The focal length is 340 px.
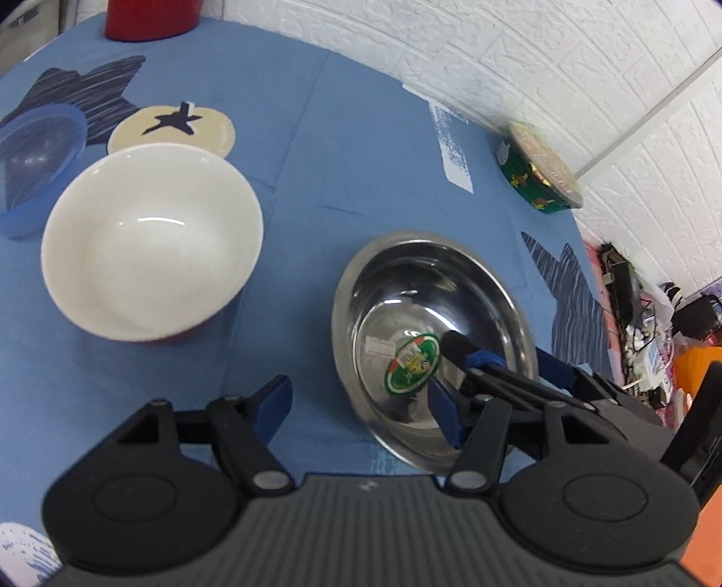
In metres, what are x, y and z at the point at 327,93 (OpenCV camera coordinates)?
(-0.050, -0.231, 0.323)

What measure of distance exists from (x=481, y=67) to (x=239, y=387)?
50.9cm

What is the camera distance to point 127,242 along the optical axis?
0.150 m

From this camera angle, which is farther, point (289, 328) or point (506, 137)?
point (506, 137)

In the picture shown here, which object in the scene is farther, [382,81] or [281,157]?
[382,81]

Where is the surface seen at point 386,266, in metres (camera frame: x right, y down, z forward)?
(0.009, -0.020, 0.205)

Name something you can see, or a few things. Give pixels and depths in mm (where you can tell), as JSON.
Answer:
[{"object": "blue see-through bowl", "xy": [36, 154]}, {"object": "steel bowl", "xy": [406, 280], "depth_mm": 223}, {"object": "red bowl", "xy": [154, 244], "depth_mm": 160}]

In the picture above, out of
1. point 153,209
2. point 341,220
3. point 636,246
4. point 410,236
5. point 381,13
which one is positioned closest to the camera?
point 153,209

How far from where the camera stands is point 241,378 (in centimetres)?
16.8

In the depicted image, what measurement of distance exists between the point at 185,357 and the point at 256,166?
154mm

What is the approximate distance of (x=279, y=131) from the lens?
0.861 feet

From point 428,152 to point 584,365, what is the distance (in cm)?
30.4

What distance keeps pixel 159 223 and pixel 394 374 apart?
6.46 inches

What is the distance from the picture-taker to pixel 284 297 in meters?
0.201

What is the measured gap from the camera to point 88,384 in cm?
12.5

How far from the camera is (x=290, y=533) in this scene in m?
0.045

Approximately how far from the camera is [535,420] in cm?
8.8

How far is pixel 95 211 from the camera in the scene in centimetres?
12.5
